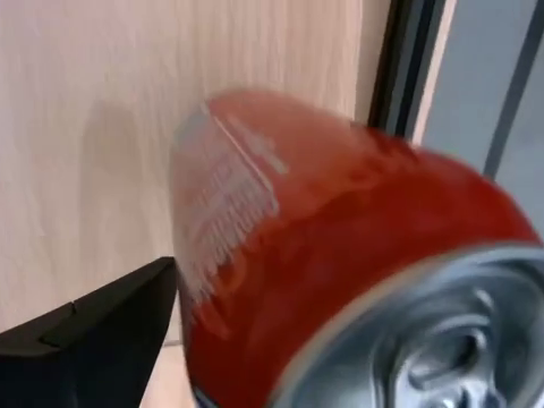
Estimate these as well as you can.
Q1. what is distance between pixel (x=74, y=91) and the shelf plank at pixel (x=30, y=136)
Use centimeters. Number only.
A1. 2.3

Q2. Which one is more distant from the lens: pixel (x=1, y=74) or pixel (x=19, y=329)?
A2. pixel (x=1, y=74)

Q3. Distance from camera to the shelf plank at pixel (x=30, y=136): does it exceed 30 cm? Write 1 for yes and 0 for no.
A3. 0

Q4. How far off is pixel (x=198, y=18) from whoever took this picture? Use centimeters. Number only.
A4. 13.3

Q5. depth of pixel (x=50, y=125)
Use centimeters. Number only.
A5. 13.4

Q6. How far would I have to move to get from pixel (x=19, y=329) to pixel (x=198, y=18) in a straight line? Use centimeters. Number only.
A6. 11.5

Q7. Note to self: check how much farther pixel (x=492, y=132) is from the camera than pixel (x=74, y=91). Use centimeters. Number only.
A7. 98.7

